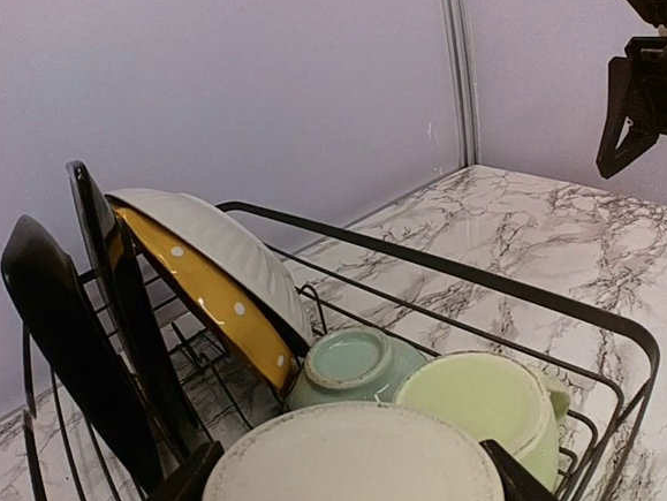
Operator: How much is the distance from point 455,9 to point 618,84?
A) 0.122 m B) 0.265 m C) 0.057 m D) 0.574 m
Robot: D) 0.574 m
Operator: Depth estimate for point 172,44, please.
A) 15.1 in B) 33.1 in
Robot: A) 15.1 in
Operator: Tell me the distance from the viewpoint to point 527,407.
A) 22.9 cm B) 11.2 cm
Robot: B) 11.2 cm
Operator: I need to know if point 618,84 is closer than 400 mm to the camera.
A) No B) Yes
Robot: B) Yes
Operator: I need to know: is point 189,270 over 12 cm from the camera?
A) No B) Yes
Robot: B) Yes
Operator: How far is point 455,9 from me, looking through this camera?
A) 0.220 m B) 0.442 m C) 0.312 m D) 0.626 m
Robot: D) 0.626 m
